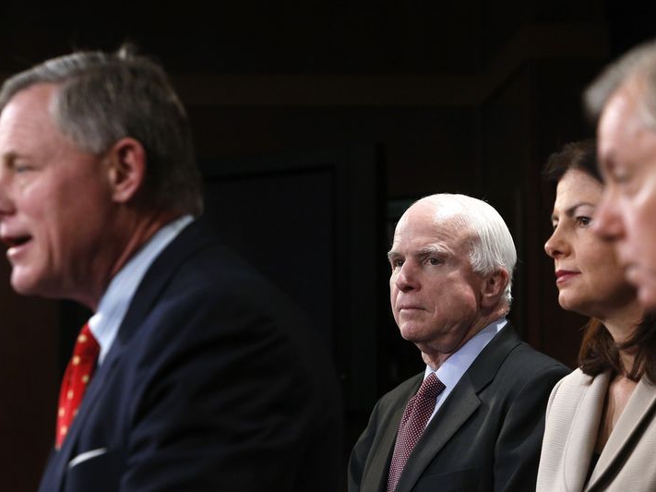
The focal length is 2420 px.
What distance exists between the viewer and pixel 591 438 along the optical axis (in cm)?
482

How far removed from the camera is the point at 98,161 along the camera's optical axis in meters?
3.48

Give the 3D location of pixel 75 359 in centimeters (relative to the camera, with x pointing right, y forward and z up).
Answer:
(-38, 365, -17)

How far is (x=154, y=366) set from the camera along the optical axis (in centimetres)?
310

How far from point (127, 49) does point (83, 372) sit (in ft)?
1.90

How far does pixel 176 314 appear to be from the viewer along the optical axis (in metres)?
3.15

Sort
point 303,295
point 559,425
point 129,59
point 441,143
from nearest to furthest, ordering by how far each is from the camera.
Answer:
point 129,59
point 559,425
point 303,295
point 441,143

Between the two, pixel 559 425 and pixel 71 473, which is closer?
pixel 71 473

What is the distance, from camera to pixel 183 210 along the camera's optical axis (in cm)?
357

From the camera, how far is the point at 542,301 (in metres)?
11.6

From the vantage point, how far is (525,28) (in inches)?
462

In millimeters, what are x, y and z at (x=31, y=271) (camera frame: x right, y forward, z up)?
(-429, 3505, -37)

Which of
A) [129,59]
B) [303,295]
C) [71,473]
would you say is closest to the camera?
[71,473]

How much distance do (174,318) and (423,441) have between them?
8.34 ft

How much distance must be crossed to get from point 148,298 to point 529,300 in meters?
8.63

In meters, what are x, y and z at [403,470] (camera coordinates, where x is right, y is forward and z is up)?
(0.18, 5.61, -0.52)

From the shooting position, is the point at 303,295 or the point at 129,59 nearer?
the point at 129,59

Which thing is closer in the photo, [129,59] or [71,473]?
[71,473]

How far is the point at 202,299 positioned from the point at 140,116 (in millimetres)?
450

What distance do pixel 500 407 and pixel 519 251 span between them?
6.69 m

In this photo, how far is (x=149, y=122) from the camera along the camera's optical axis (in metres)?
3.52

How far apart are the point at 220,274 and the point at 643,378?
4.97 ft

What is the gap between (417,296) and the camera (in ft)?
20.0
